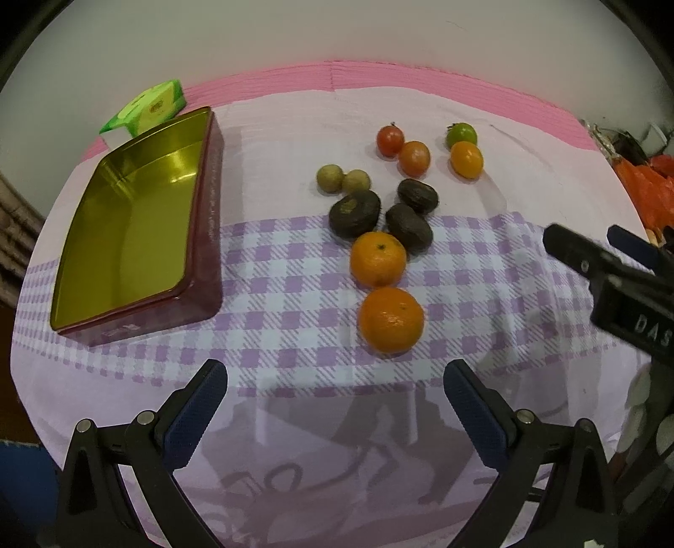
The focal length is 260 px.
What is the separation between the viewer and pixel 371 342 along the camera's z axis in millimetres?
146

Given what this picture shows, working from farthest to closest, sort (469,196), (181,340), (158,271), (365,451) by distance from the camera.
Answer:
(469,196) → (158,271) → (181,340) → (365,451)

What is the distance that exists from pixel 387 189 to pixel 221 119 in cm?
25.8

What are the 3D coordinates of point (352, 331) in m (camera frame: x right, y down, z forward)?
(0.011, 0.030, 0.170)

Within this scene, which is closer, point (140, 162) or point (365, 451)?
point (365, 451)

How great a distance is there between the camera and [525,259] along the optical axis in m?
0.176

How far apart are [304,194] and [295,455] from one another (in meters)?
0.203

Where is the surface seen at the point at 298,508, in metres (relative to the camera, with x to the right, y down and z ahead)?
(-0.024, 0.146, 0.123)

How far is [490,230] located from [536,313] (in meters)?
0.086

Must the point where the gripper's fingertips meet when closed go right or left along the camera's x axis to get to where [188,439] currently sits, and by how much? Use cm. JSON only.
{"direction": "left", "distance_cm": 5.0}

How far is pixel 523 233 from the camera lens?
0.602 feet

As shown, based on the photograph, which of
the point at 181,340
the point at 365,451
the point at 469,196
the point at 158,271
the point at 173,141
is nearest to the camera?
the point at 365,451

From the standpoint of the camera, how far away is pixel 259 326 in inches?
6.74

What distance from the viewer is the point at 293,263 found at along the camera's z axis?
0.623 ft

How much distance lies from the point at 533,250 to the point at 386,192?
0.144 meters

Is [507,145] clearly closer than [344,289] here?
No

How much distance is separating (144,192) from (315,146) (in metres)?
0.207

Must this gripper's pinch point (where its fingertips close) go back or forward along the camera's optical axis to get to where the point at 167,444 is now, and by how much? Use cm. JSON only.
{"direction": "back", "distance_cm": 7.6}

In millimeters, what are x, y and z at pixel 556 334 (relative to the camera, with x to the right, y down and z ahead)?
(171, 37, 145)

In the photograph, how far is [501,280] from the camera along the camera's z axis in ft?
0.602

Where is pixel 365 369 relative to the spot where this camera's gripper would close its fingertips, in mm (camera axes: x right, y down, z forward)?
(20, 18, 30)

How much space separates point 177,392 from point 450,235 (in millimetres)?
213

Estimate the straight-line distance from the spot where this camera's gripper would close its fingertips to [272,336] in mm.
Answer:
57

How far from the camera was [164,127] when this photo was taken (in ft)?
0.710

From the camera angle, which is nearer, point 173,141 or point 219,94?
point 173,141

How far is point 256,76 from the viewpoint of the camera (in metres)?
0.337

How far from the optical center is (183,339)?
0.167 metres
